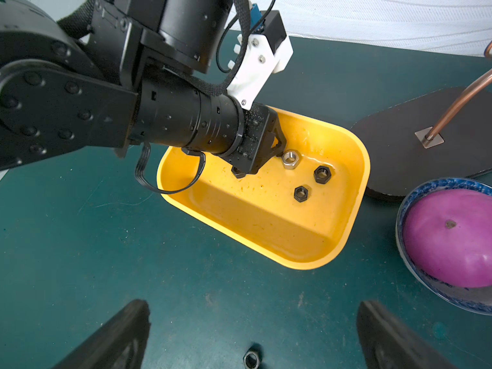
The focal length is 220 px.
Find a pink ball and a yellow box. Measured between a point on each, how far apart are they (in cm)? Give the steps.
Pink ball: pixel (465, 238), depth ≈ 18.5 cm
Yellow box: pixel (297, 232), depth ≈ 28.7 cm
Difference across the image ≈ 12.0 cm
Depth difference = 28.7 - 18.5 = 10.2 cm
Distance = sqrt(difference across the image^2 + depth difference^2) = sqrt(12.0^2 + 10.2^2) = 15.7 cm
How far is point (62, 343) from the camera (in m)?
0.288
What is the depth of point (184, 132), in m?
0.174
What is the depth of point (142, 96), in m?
0.139
